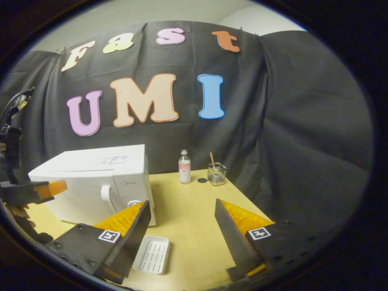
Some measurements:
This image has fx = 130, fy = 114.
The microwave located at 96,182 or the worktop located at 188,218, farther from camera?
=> The worktop is the more distant one.
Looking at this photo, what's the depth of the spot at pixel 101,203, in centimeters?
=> That's 24.5 centimeters.
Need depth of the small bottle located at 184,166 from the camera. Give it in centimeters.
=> Depth: 62.1 centimeters.
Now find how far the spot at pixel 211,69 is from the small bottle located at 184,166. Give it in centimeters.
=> About 63.2 centimeters, straight-line.
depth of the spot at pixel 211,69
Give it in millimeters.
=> The depth is 619 millimeters.
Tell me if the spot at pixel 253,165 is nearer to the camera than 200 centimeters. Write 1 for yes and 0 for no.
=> 1
